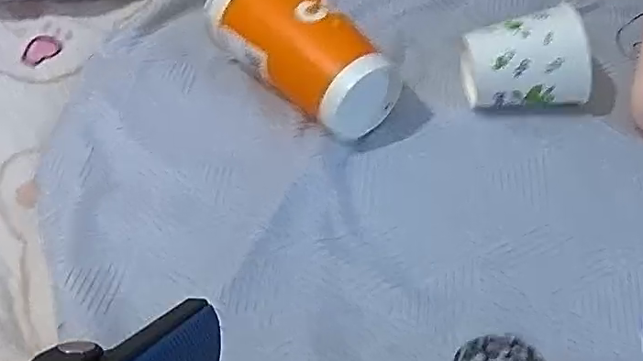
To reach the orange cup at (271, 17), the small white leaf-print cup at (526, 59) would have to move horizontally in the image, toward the left.
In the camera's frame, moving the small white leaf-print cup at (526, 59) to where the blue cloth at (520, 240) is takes 1 cm left, 12 cm down and 4 cm back.
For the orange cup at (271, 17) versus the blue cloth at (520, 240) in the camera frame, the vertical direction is up.
